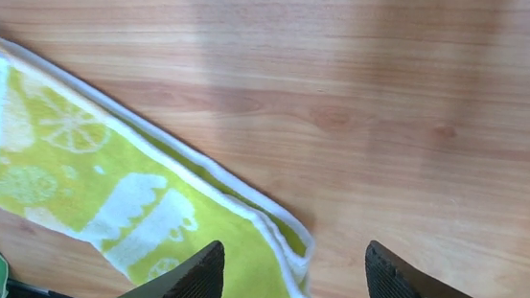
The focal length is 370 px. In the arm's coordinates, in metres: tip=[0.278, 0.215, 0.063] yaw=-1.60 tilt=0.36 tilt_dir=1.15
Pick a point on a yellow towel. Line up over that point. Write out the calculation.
Yellow towel: pixel (85, 169)
Spot straight below the gripper: (331, 173)
Gap right in the image: about -0.155 m
Gap up in the image: about -0.025 m
Image right, in the arm's axes = (cos(yaw), sin(yaw)) = (cos(-1.60), sin(-1.60)) = (-0.029, -1.000)
Image up, in the arm's axes = (-sin(yaw), cos(yaw)) = (1.000, -0.029)
Move = gap right * image right + gap up * image up = -0.155 * (-0.029, -1.000) + (-0.025) * (1.000, -0.029) = (-0.021, 0.156) m
New position = tip + move = (0.278, 0.215) + (-0.021, 0.156) = (0.257, 0.371) m
Length of the move = sqrt((-0.021)^2 + 0.156^2) = 0.157 m
Already lined up (within 0.02 m)? 0.157 >= 0.02, so no
